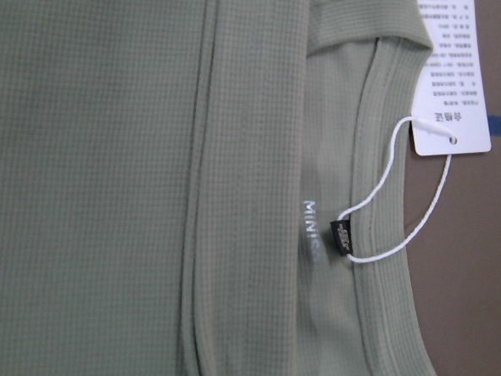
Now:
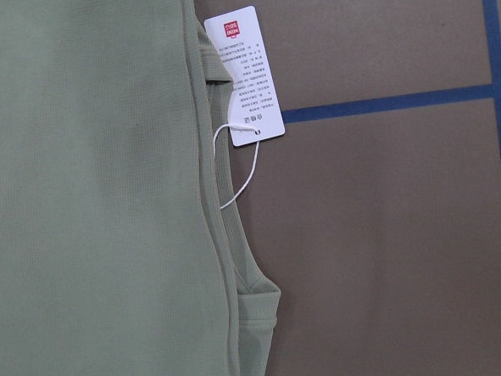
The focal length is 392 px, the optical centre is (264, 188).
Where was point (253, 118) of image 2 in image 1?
[449, 116]
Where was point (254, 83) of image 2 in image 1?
[454, 63]
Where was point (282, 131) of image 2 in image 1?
[487, 147]
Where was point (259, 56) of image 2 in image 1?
[466, 25]
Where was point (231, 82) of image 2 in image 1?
[428, 51]
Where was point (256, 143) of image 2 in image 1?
[447, 157]
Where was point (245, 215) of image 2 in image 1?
[417, 271]
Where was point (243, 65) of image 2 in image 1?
[442, 32]
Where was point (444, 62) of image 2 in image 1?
out of view
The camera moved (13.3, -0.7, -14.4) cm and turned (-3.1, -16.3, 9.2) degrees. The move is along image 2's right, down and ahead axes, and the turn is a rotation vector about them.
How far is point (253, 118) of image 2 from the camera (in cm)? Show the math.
Same point in image 1: (449, 116)
Lens distortion: small
Corrected for the turn = (449, 116) rotated by (3.1, 16.3, -9.2) degrees = (595, 31)
Shift in x = 595 - 253 = 342 px
Pixels from centre = 595 - 264 = 331 px
Depth = (focal length · move right - pixels from centre · move ahead) / shift = (392 · 13.3 - 331 · (-14.4)) / 342 = (5213.6 - (-4766.4)) / 342 = 9980 / 342 = 29.2 cm
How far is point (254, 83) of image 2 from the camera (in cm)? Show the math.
Same point in image 1: (454, 63)
Lens distortion: small
Corrected for the turn = (454, 63) rotated by (3.1, 16.3, -9.2) degrees = (593, -36)
Shift in x = 593 - 254 = 339 px
Pixels from centre = 593 - 264 = 329 px
Depth = (focal length · move right - pixels from centre · move ahead) / shift = (392 · 13.3 - 329 · (-14.4)) / 339 = (5213.6 - (-4737.6)) / 339 = 9951.2 / 339 = 29.4 cm
